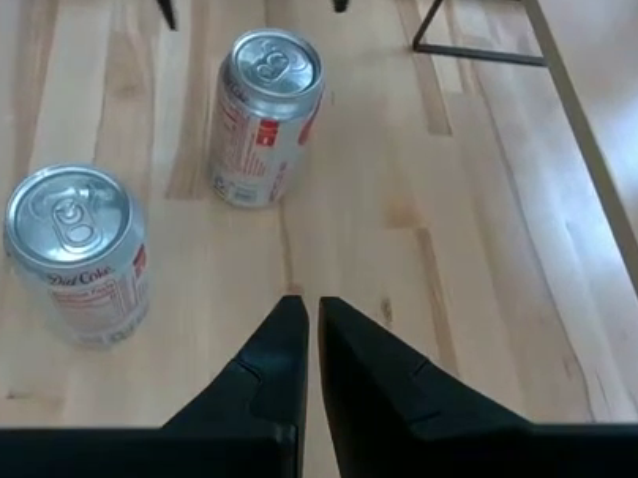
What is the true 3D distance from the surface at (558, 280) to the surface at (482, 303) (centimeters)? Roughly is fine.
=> 8 centimeters
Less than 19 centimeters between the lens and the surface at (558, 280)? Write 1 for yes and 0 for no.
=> 0
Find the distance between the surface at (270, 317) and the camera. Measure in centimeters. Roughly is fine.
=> 9 centimeters
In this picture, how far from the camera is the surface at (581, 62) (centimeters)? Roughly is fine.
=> 33 centimeters
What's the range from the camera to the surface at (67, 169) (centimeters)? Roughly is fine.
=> 23 centimeters
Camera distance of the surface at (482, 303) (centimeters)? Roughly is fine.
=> 40 centimeters
